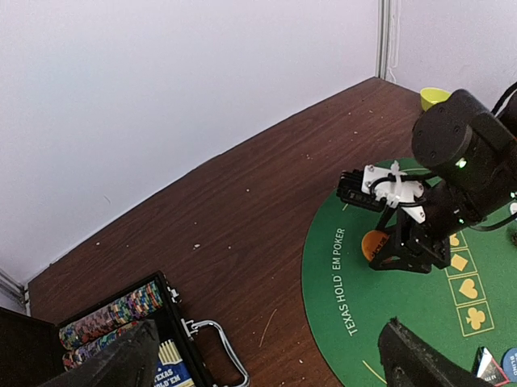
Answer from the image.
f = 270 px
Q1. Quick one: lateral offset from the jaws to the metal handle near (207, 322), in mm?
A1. 79 to the left

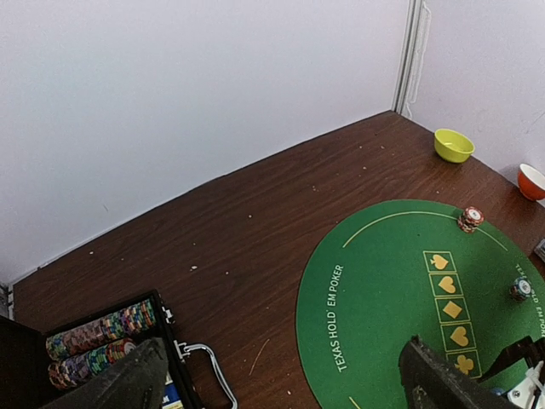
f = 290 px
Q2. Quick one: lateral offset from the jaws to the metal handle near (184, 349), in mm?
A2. 123 to the left

